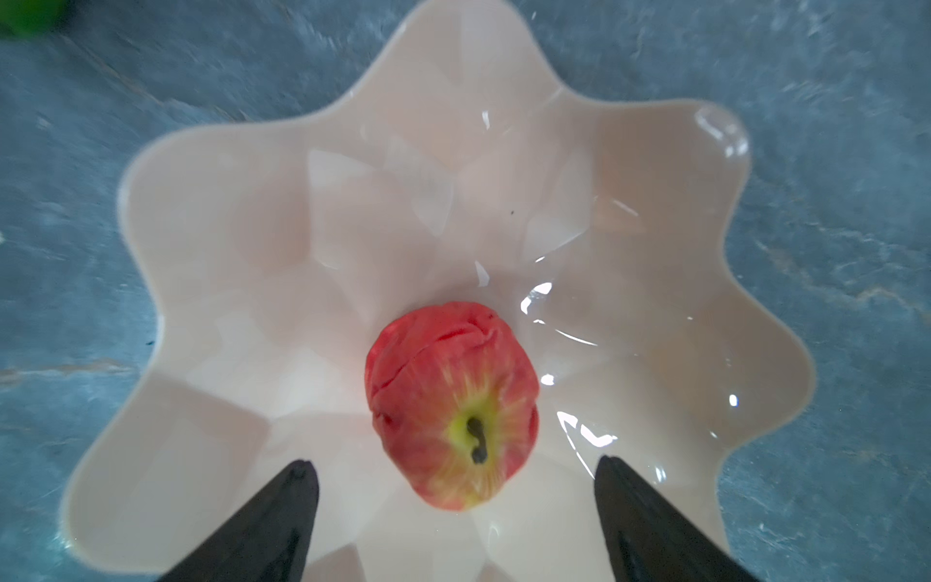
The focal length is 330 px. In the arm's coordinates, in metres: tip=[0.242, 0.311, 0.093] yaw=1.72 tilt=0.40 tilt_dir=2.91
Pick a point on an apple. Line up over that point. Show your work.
Apple: pixel (451, 377)
Where the gripper would land: (446, 453)
Error right in the picture ≈ 0.002 m
Error up in the picture ≈ 0.023 m
Picture right, in the arm's axes = (cos(yaw), sin(yaw)) = (cos(1.72), sin(1.72)) = (-0.149, 0.989)
Picture up, in the arm's axes = (-sin(yaw), cos(yaw)) = (-0.989, -0.149)
Move = error right · picture right + error up · picture up = 0.002 · (-0.149, 0.989) + 0.023 · (-0.989, -0.149) = (-0.023, -0.001) m
Target = tip + move = (0.242, 0.311) + (-0.023, -0.001) = (0.219, 0.310) m
Length of the move = √((-0.023)² + (-0.001)²) = 0.023 m
Lined up before moving (within 0.02 m)? 0.023 ≥ 0.02, so no
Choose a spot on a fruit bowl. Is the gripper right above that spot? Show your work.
Fruit bowl: pixel (463, 185)
Where the gripper would land: (446, 453)
Error right in the picture ≈ 0.014 m
Error up in the picture ≈ 0.087 m
Picture right, in the arm's axes = (cos(yaw), sin(yaw)) = (cos(1.72), sin(1.72)) = (-0.149, 0.989)
Picture up, in the arm's axes = (-sin(yaw), cos(yaw)) = (-0.989, -0.149)
Move = error right · picture right + error up · picture up = 0.014 · (-0.149, 0.989) + 0.087 · (-0.989, -0.149) = (-0.088, 0.001) m
Target = tip + move = (0.242, 0.311) + (-0.088, 0.001) = (0.154, 0.312) m
Length of the move = √((-0.088)² + 0.001²) = 0.088 m
Lined up (within 0.02 m)? 0.088 ≥ 0.02, so no
